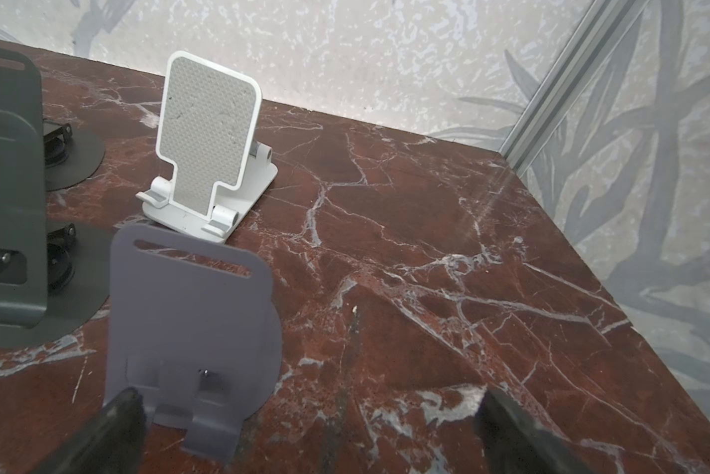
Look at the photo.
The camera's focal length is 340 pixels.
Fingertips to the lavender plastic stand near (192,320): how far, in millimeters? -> Approximately 57 mm.
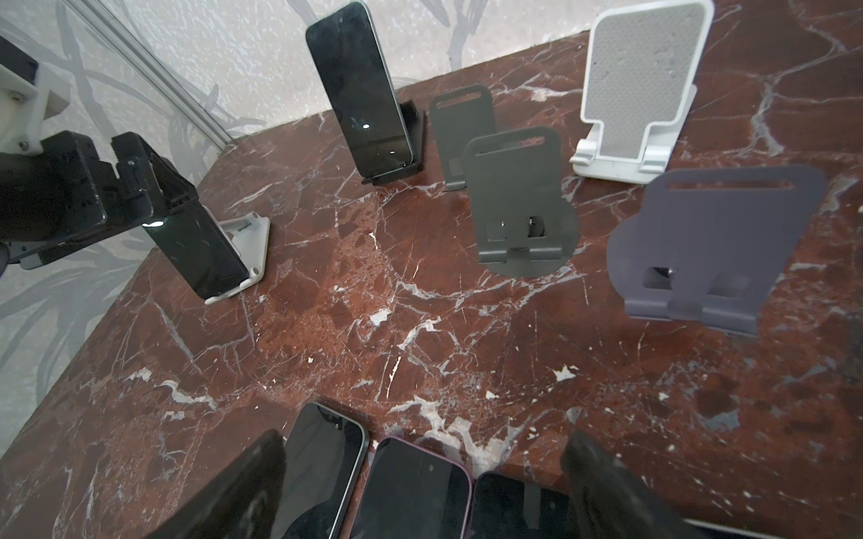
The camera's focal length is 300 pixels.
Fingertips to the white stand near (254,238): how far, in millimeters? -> Approximately 405 mm.
